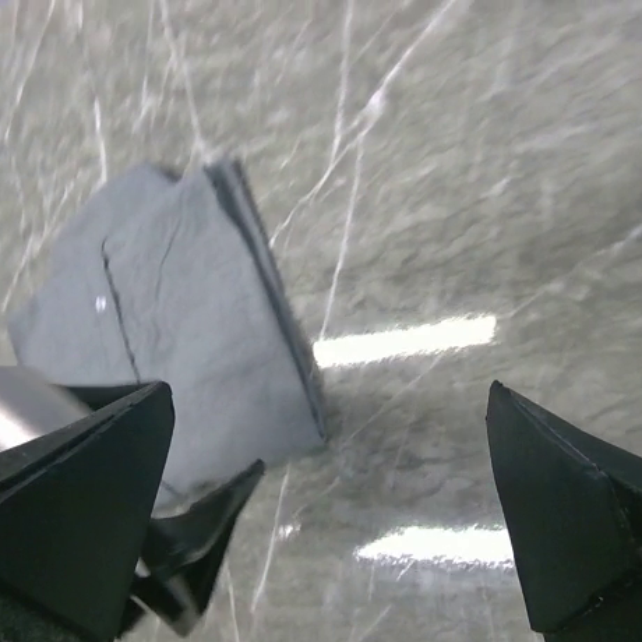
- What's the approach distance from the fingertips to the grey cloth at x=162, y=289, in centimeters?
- 20 cm
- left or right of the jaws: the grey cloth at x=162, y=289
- left
